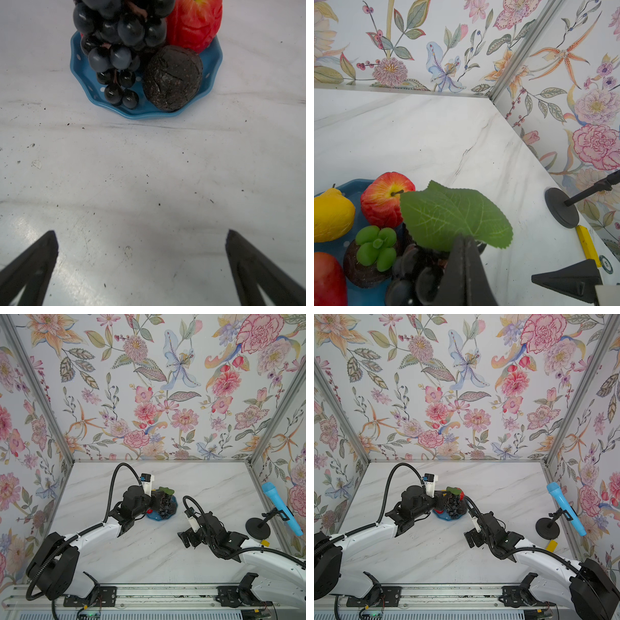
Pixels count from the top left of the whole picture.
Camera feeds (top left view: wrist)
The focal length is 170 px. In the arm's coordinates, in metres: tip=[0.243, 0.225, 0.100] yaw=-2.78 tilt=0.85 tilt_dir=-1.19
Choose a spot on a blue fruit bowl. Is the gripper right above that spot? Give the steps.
Blue fruit bowl: pixel (141, 113)
Spot straight below the gripper: (143, 234)
Error right in the image ≈ -0.003 m
Error up in the image ≈ 0.122 m
Image right, in the arm's axes = (cos(yaw), sin(yaw)) = (cos(-2.78), sin(-2.78)) = (-0.935, -0.354)
Image up, in the arm's axes = (-sin(yaw), cos(yaw)) = (0.354, -0.935)
Move = error right · image right + error up · image up = -0.003 · (-0.935, -0.354) + 0.122 · (0.354, -0.935) = (0.046, -0.113) m
New position = tip + move = (0.243, 0.225) + (0.046, -0.113) = (0.289, 0.112) m
Distance to move = √(0.046² + (-0.113)²) = 0.122 m
Lined up (within 0.02 m)? 0.122 ≥ 0.02, so no
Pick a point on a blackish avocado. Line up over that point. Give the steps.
Blackish avocado: pixel (172, 78)
Spot straight below the gripper: (143, 234)
Error right in the image ≈ 0.027 m
Error up in the image ≈ 0.129 m
Image right, in the arm's axes = (cos(yaw), sin(yaw)) = (cos(-2.78), sin(-2.78)) = (-0.935, -0.354)
Image up, in the arm's axes = (-sin(yaw), cos(yaw)) = (0.354, -0.935)
Move = error right · image right + error up · image up = 0.027 · (-0.935, -0.354) + 0.129 · (0.354, -0.935) = (0.020, -0.130) m
New position = tip + move = (0.243, 0.225) + (0.020, -0.130) = (0.263, 0.095) m
Distance to move = √(0.020² + (-0.130)²) = 0.132 m
Lined up before moving (within 0.02 m)? 0.132 ≥ 0.02, so no
